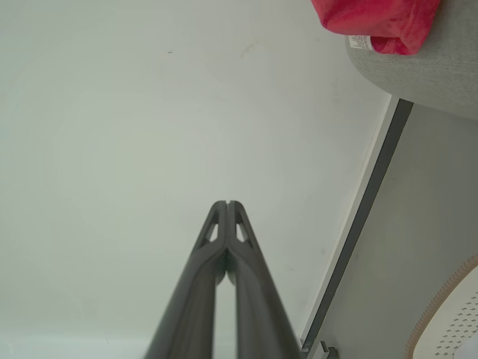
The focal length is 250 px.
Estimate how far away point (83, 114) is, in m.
0.59
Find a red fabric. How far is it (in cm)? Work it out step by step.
Pixel: (387, 13)
Endpoints: (320, 20), (433, 20)
Span in the image = 433 - 320 = 113 px
Actual span ≈ 8.7 cm
Depth = focal length * actual span / span in the image = 250 * 8.7 / 113 = 19.2 cm
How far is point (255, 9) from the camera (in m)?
0.51
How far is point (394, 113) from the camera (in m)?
0.61
